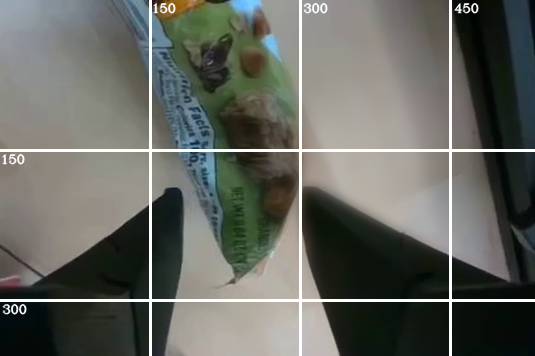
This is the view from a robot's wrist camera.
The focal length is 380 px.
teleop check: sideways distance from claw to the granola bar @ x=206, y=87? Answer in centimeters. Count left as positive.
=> 1.2
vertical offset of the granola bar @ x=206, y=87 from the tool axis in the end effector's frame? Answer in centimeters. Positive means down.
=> -3.6
